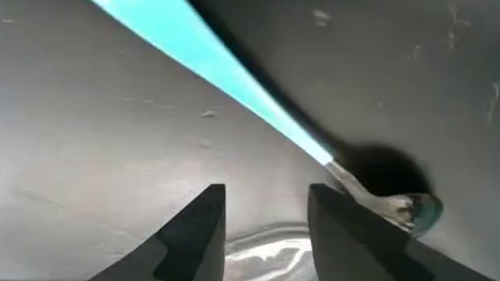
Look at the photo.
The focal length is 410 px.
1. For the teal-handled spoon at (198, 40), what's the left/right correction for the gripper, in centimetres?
1.8 cm left
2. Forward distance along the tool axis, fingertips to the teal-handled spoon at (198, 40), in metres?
about 0.018 m
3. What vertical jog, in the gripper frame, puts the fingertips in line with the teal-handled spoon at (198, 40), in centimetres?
4.0 cm up
